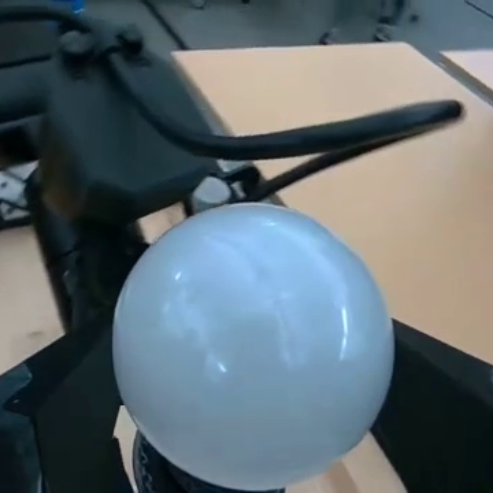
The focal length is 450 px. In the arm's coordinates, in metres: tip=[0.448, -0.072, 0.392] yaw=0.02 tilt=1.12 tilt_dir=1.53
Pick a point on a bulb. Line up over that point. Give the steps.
Bulb: at (252, 341)
Going straight down, the gripper lands at: (246, 324)
Offset right in the image: about -0.004 m
Offset up in the image: about -0.019 m
Image right, in the arm's axes = (cos(yaw), sin(yaw)) = (cos(0.02), sin(0.02)) = (1.000, 0.020)
Image up, in the arm's axes = (-sin(yaw), cos(yaw)) = (-0.020, 1.000)
Move = offset right * image right + offset up * image up = -0.004 * (1.000, 0.020) + (-0.019) * (-0.020, 1.000) = (-0.004, -0.019) m
Target = tip + move = (0.448, -0.072) + (-0.004, -0.019) = (0.444, -0.091) m
Length of the move = sqrt((-0.004)^2 + (-0.019)^2) = 0.019 m
Lined up before the move (within 0.02 m)? 0.019 < 0.02, so yes
